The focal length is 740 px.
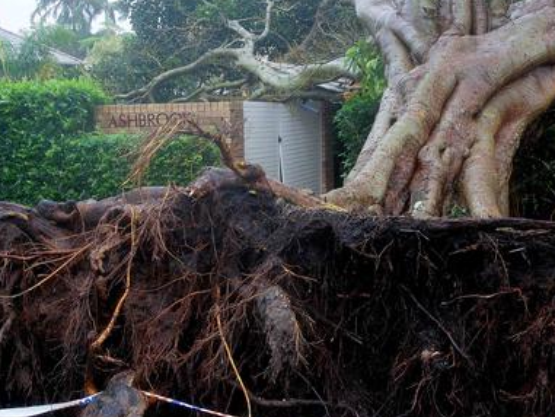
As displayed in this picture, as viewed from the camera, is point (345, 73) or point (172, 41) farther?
point (172, 41)

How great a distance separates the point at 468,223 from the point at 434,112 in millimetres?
2856

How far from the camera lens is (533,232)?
13.0 ft

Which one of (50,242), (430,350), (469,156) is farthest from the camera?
(469,156)

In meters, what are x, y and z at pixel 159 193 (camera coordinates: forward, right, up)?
(5.02, -0.80, 0.10)

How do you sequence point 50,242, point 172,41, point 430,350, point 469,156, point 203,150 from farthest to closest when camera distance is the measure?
point 172,41 → point 203,150 → point 469,156 → point 50,242 → point 430,350

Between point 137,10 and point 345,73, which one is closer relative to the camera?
point 345,73

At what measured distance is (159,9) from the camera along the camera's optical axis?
1534 cm

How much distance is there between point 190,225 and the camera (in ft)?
15.5

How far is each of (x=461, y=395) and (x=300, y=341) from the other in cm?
103

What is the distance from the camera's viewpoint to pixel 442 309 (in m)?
4.23

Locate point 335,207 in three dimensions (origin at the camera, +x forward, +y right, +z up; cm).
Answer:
(493, 39, 1)

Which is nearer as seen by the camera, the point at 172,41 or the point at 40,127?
the point at 40,127

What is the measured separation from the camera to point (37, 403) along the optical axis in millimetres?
5247

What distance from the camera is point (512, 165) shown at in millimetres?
7008

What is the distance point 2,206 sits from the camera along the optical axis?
17.4 feet

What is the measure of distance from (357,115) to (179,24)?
20.0 ft

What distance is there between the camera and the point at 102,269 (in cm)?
460

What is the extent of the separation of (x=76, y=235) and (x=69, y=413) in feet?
3.89

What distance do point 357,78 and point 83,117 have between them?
14.8ft

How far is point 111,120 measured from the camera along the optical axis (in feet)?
39.8

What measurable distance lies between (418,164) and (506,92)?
146 cm

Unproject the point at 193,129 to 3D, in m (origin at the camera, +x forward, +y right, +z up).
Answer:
(4.75, -0.54, 0.51)
